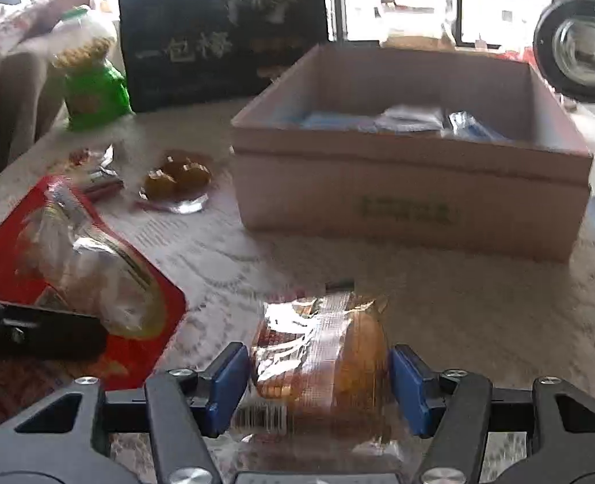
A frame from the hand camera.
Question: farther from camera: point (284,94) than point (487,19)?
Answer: no

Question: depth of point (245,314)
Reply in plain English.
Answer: Somewhere near 208 mm.

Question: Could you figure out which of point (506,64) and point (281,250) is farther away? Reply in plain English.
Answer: Point (506,64) sits farther back.

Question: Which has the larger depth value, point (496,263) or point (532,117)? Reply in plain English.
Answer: That's point (532,117).

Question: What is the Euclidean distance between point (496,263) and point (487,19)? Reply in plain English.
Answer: 2581 mm or so.

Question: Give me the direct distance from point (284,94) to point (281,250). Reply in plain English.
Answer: Roughly 126 mm.

